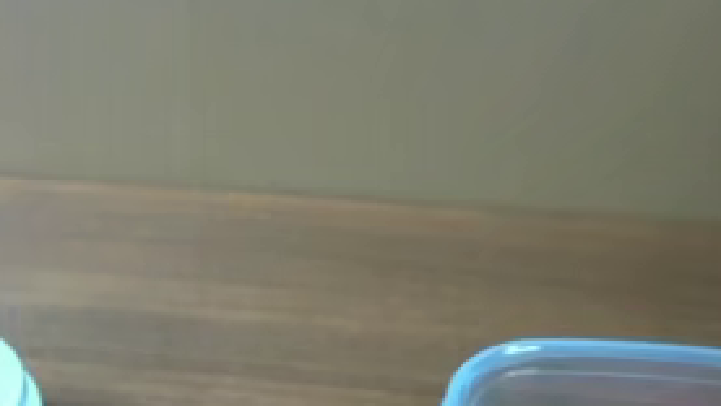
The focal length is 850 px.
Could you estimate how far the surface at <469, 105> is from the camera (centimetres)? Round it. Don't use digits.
Sixty centimetres

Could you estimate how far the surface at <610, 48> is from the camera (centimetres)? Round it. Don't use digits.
Fifty-seven centimetres

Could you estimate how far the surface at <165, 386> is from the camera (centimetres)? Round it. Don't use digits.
Forty-three centimetres

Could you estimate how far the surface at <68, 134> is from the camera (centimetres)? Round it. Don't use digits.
Sixty-seven centimetres

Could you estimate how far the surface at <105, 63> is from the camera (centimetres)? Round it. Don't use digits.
Sixty-four centimetres

